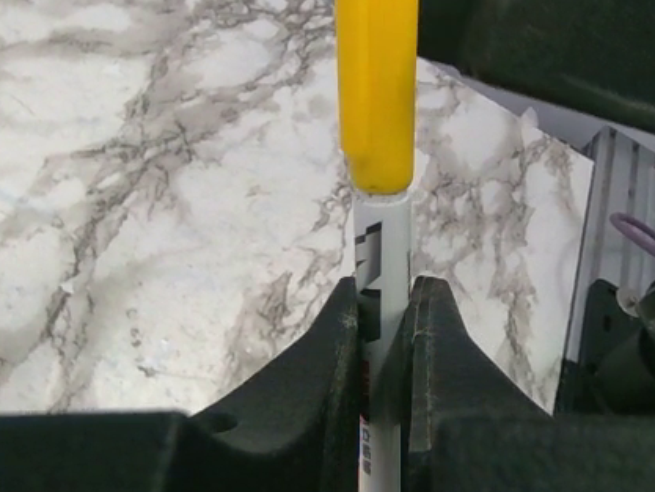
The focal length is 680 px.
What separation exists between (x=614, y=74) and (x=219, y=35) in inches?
19.83

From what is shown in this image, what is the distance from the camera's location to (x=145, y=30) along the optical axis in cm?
53.6

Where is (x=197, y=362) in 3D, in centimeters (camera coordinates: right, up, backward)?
(-7.2, -6.5, -40.3)

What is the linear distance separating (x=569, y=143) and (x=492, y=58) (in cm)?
65.3

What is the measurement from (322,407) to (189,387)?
12.86 inches

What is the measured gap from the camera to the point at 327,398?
86 millimetres

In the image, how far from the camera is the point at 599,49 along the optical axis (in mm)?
93

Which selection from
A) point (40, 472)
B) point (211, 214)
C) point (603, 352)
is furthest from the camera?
point (603, 352)

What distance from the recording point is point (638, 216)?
61.7 cm

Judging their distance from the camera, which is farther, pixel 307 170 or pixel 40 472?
pixel 307 170

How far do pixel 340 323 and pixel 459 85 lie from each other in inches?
22.12

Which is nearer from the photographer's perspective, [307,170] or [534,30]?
[534,30]

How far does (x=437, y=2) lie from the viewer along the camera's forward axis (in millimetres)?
112

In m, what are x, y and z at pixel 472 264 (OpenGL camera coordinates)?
(0.112, -0.014, -0.515)

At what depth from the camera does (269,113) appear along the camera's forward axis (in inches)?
20.93

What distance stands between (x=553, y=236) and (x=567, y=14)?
501mm

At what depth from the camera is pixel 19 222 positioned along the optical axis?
0.42m

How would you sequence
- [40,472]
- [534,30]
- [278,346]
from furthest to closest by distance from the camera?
[278,346] → [534,30] → [40,472]

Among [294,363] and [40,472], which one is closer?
[40,472]

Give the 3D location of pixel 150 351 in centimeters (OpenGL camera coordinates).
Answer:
(-9.6, -5.8, -39.9)

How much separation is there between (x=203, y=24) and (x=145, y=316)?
10.58 inches

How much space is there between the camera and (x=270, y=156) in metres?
0.51

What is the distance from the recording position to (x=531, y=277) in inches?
20.85
